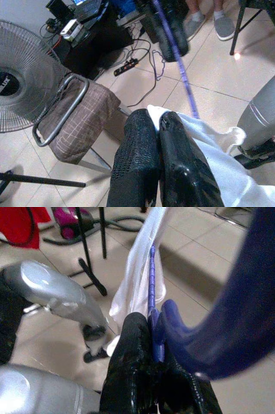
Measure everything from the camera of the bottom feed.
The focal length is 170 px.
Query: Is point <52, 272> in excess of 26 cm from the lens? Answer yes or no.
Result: Yes.
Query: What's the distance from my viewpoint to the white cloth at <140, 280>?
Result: Around 14.8 cm.
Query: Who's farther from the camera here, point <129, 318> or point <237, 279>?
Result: Point <129, 318>.
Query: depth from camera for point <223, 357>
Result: Around 5.0 cm.
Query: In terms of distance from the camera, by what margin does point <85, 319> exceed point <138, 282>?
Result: Around 37.1 cm.
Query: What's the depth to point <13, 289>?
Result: Around 33.9 cm.
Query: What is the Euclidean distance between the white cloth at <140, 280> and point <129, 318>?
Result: Around 6.9 cm.
